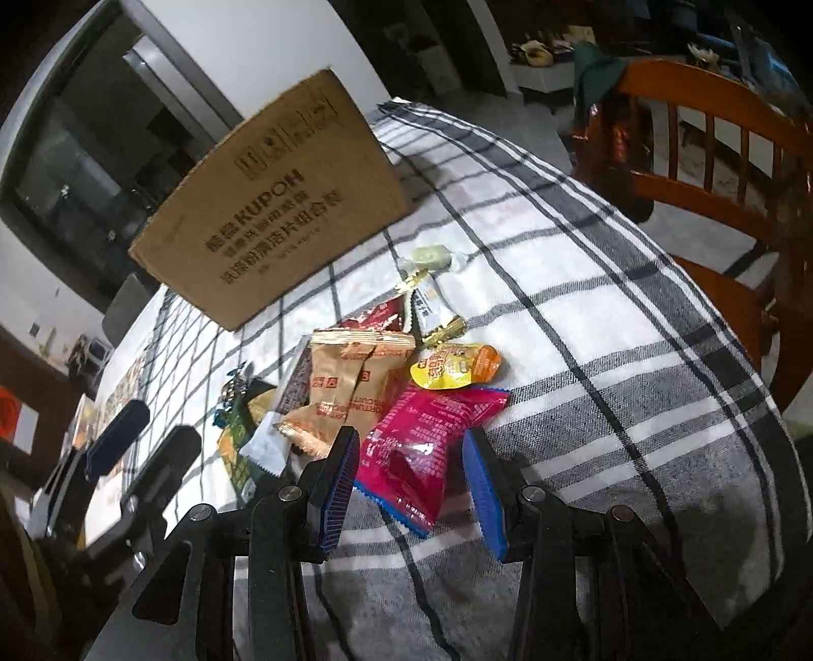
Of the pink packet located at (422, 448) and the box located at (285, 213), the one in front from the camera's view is the pink packet.
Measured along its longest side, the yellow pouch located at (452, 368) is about 4.8 cm.
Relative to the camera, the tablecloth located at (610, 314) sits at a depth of 14.6 cm.
